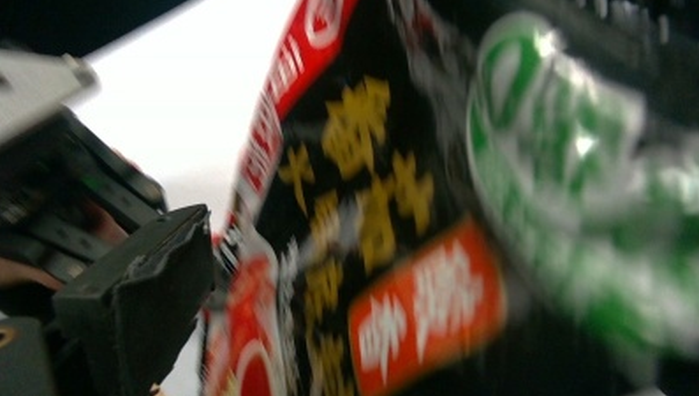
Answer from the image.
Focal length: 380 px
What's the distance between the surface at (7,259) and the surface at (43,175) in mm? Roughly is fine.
About 38 mm.
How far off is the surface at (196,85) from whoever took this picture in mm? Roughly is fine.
About 362 mm.
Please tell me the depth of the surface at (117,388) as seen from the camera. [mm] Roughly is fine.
About 56 mm.
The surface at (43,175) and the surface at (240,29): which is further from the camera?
The surface at (240,29).
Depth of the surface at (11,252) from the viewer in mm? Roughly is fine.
About 158 mm.
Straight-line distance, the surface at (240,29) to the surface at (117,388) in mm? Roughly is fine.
About 423 mm.
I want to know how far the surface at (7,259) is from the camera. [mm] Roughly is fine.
About 163 mm.
